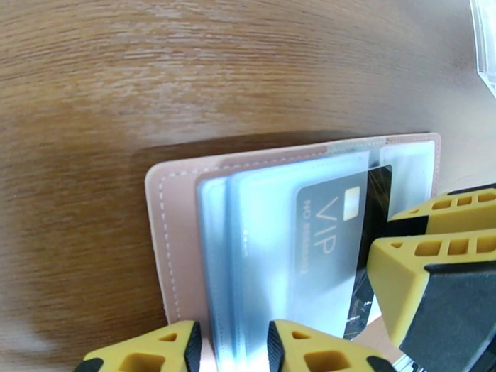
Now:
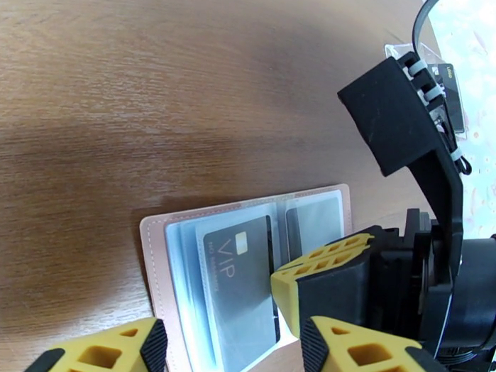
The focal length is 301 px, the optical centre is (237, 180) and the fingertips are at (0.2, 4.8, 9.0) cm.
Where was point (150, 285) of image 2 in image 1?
[161, 276]
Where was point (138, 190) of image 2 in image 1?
[133, 120]
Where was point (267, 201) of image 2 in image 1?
[361, 147]
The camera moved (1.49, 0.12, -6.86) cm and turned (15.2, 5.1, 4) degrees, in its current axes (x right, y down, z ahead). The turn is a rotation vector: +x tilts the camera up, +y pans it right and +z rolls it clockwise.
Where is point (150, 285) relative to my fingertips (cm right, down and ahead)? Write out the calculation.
Match in image 1: (161, 276)
Lens distortion: small
Without the rotation = (161, 276) rotated by (-15.2, -5.1, -4) degrees = (130, 387)
Disparity in y = 387 - 285 = 102 px
Pixels from centre = 387 - 180 = 207 px
Depth = (focal length * move down - pixels from centre * move ahead) / disparity = (301 * 0.12 - 207 * (-6.86)) / 102 = (36.12 - (-1420.02)) / 102 = 1456.14 / 102 = 14.3 cm
Right of the camera ~ -4.5 cm
Down from the camera ~ 5.4 cm
Offset = (right, down, depth) - fingertips = (-4.5, 5.4, 14.3) - (0.2, 4.8, 9.0) = (-4.7, 0.6, 5.3) cm
Is that point where the fingertips would close? no
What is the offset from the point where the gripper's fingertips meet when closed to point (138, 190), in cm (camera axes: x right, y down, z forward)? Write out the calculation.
Match in image 1: (133, 120)
Lens distortion: small
Without the rotation = (133, 120) rotated by (-15.2, -5.1, -4) degrees = (102, 208)
Disparity in x = 102 - 138 = -36 px
Pixels from centre = 102 - 237 = -135 px
Depth = (focal length * move right - pixels from centre * move ahead) / disparity = (301 * 1.49 - (-135) * (-6.86)) / (-36) = (448.49 - 926.1) / (-36) = -477.61 / (-36) = 13.3 cm
Right of the camera ~ -4.6 cm
Down from the camera ~ 0.5 cm
Offset = (right, down, depth) - fingertips = (-4.6, 0.5, 13.3) - (0.2, 4.8, 9.0) = (-4.8, -4.3, 4.3) cm
Is that point where the fingertips would close? no
